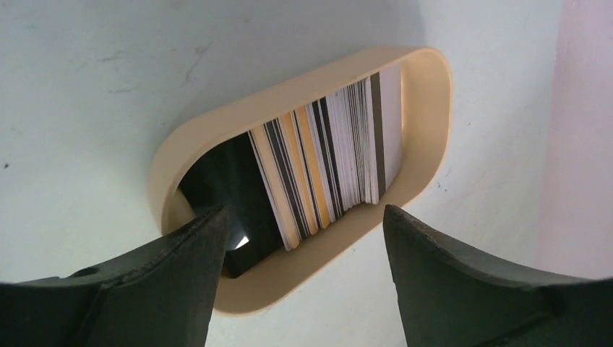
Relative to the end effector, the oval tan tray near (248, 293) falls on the left.
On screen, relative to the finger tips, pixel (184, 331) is lower.
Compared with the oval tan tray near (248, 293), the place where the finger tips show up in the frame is higher.
